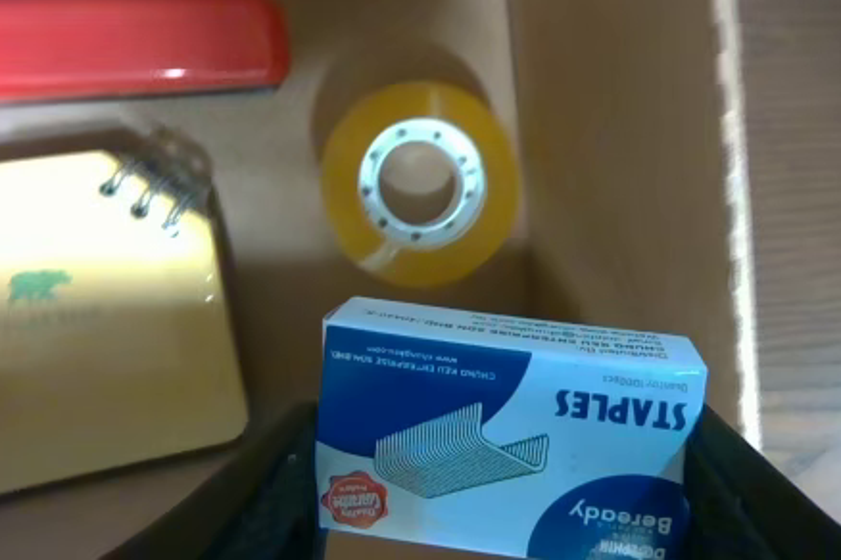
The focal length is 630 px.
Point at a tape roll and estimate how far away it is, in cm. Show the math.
Pixel: (421, 254)
Edge pixels: (419, 83), (419, 284)
Span in pixels = 284 - 83 = 201 px
True span ≈ 5.5 cm
Distance = focal length · true span / span in pixels = 630 · 5.5 / 201 = 17.2 cm
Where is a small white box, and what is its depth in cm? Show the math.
Pixel: (507, 422)
Edge pixels: (320, 413), (682, 456)
Span in pixels = √((682 - 320)² + (456 - 413)²) = 365 px
True span ≈ 4.9 cm
Distance = focal length · true span / span in pixels = 630 · 4.9 / 365 = 8.5 cm
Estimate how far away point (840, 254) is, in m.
0.243
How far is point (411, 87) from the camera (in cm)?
16.7
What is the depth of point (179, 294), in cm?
15.9
